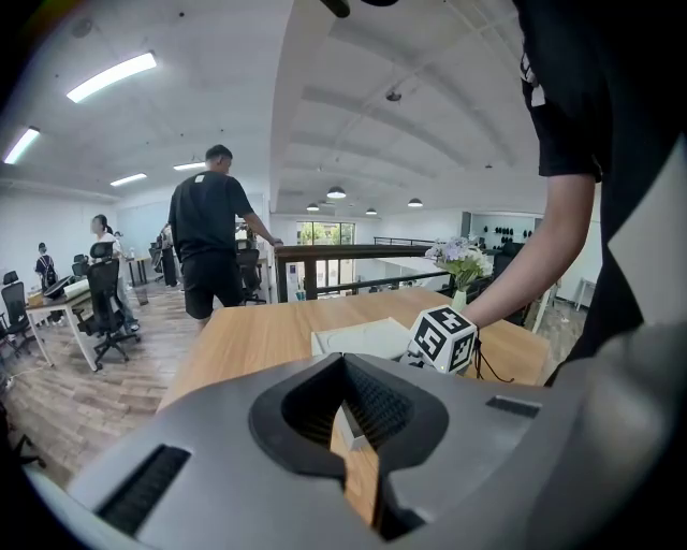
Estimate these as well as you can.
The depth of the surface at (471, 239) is 510 mm.
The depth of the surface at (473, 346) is 212 mm.
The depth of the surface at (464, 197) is 4704 mm.
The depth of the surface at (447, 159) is 3817 mm.
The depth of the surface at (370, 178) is 4898 mm.
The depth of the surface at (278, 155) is 1823 mm.
